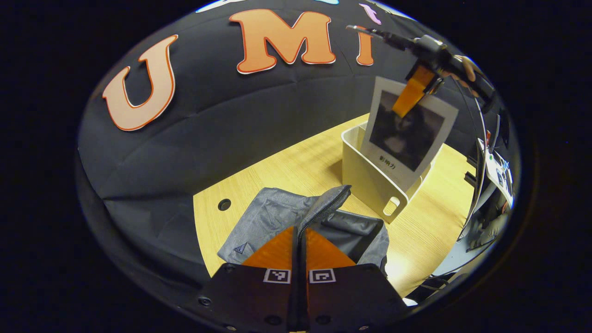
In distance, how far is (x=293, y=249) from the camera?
97 mm

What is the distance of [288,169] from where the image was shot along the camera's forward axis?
56.5 cm

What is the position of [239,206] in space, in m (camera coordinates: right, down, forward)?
(-0.187, 0.144, 0.461)

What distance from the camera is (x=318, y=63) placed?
40.4cm

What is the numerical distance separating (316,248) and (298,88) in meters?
0.534

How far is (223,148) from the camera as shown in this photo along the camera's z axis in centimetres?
47.0

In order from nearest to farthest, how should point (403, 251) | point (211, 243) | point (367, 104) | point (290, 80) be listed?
point (403, 251) < point (211, 243) < point (290, 80) < point (367, 104)

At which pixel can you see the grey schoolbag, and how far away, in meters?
(273, 217), 0.372 meters

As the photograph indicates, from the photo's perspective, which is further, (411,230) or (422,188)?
(422,188)

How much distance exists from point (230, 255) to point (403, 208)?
43.5cm

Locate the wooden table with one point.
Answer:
(296, 166)

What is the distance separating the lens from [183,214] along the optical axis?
522mm

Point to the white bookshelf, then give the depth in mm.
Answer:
(370, 178), 327 mm

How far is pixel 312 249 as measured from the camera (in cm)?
9.7

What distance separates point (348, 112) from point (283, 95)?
415 mm

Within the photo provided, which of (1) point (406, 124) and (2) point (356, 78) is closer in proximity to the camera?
(1) point (406, 124)

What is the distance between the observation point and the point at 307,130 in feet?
2.108

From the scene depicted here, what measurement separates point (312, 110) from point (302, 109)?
1.99 inches

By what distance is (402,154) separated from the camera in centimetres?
22.1

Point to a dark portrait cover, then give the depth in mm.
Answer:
(409, 133), 183 mm

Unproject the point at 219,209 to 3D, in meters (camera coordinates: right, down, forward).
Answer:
(-0.267, 0.164, 0.459)
